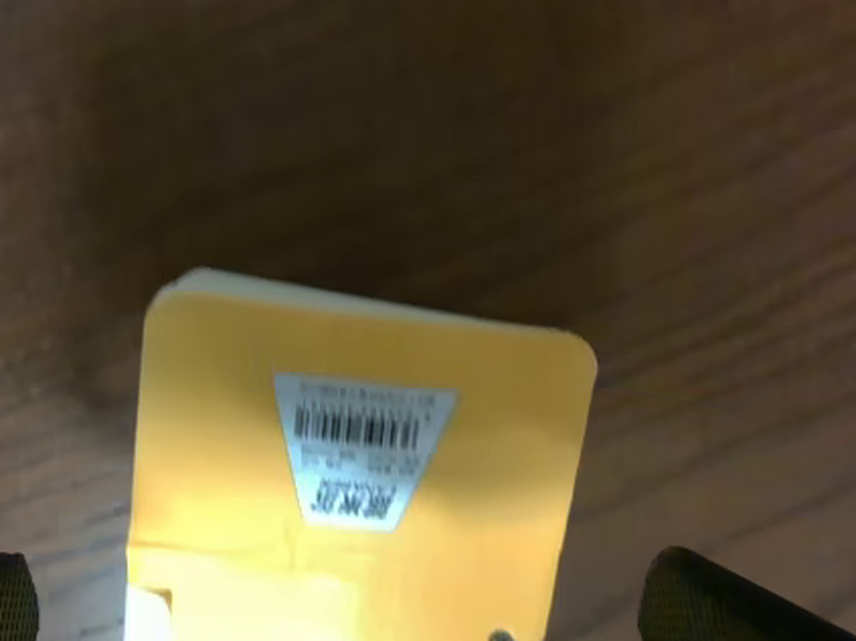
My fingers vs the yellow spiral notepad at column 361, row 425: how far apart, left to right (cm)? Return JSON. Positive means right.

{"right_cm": 0.5}

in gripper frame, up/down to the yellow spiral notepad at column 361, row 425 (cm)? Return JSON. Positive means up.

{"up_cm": 1.4}

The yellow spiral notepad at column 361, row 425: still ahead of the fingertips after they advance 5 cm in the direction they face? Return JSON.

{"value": false}

